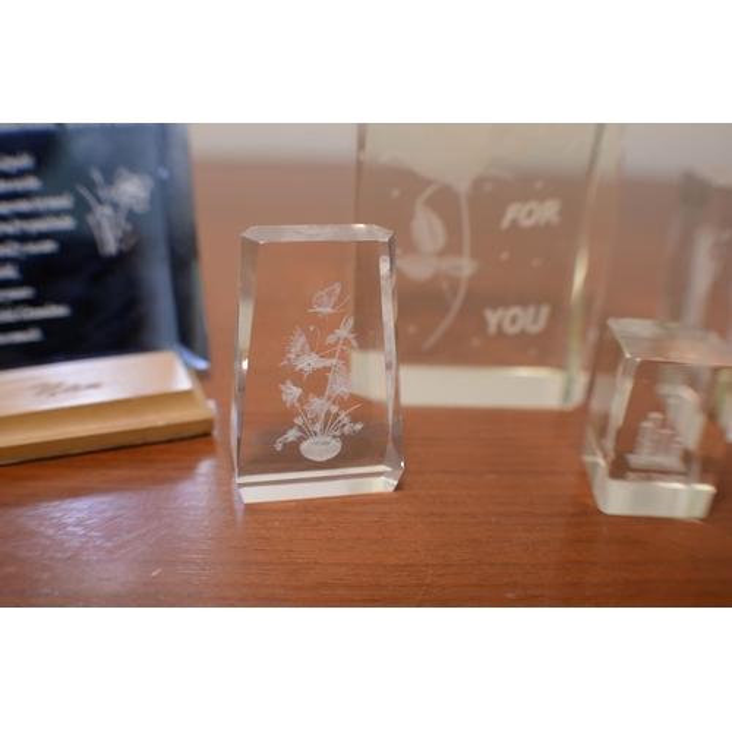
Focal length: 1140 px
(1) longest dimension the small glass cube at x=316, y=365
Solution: 3.1 inches
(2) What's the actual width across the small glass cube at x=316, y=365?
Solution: 1.9 inches
